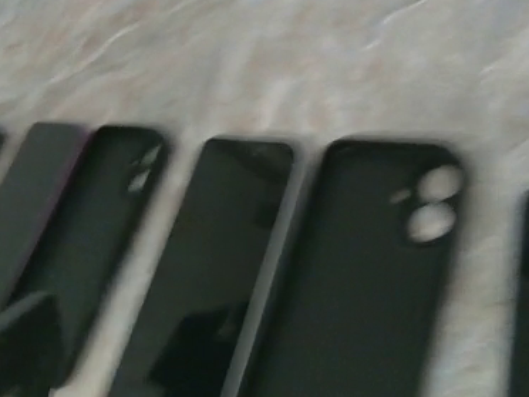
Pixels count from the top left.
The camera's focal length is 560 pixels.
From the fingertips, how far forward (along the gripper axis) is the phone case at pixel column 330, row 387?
7.7 centimeters ahead.
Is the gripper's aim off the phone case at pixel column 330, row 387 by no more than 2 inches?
nope
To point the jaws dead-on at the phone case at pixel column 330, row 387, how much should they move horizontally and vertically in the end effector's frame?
The gripper should go 0.5 centimeters right and 11.5 centimeters down.
